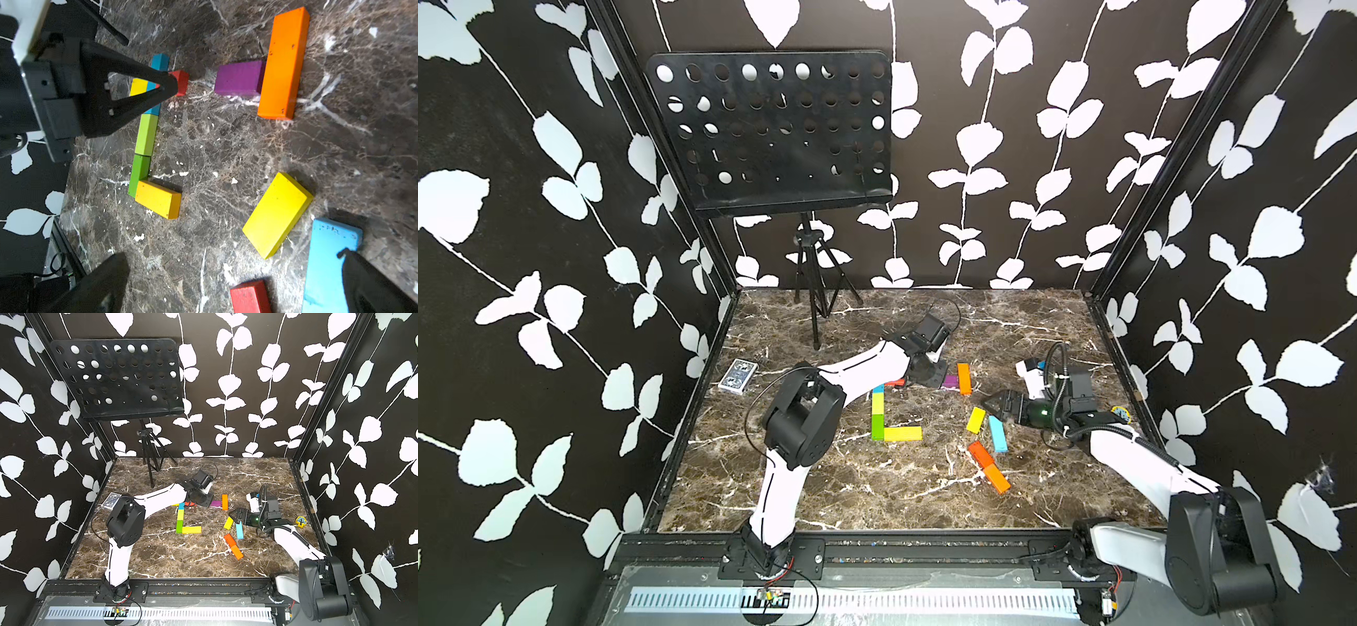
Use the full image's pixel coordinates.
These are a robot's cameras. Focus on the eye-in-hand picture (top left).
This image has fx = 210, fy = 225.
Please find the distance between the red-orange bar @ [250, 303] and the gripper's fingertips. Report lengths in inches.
4.2 inches
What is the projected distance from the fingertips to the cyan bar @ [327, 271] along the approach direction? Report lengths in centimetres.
2.7 centimetres
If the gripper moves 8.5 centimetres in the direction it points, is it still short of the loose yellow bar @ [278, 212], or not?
No
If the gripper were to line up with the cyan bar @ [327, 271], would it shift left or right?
Right
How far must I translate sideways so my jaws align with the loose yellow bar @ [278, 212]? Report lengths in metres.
0.037 metres to the right
